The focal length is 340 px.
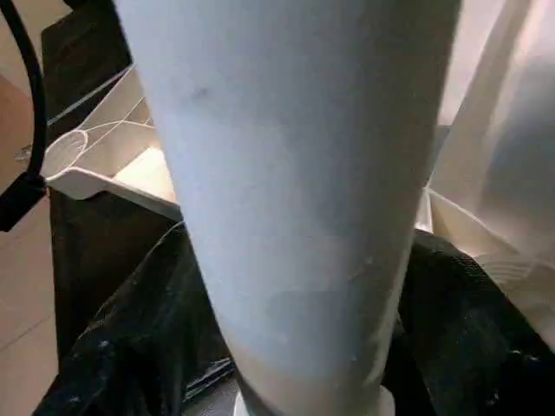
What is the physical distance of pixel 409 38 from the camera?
0.037 meters

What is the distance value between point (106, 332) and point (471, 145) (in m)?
0.190

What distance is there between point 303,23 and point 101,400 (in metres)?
0.058

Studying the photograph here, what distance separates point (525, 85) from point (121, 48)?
1.417ft

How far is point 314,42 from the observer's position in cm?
3.8

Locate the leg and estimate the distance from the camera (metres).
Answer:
(296, 200), 0.048 metres

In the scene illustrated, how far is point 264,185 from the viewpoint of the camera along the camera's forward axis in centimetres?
4.8

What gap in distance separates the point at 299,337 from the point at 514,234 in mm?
143

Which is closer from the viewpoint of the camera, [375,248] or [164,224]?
[375,248]

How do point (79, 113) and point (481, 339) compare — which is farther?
point (79, 113)

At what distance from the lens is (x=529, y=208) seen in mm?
159

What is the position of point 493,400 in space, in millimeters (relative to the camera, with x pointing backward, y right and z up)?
(-58, 38, -34)

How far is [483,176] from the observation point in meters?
0.173

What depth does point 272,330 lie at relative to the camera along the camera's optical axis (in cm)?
6.3

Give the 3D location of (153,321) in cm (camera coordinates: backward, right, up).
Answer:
(-6.0, -2.1, -2.0)

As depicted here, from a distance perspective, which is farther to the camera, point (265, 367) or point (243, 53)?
point (265, 367)

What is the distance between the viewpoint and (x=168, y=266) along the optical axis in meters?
0.073

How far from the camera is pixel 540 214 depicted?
0.515 feet
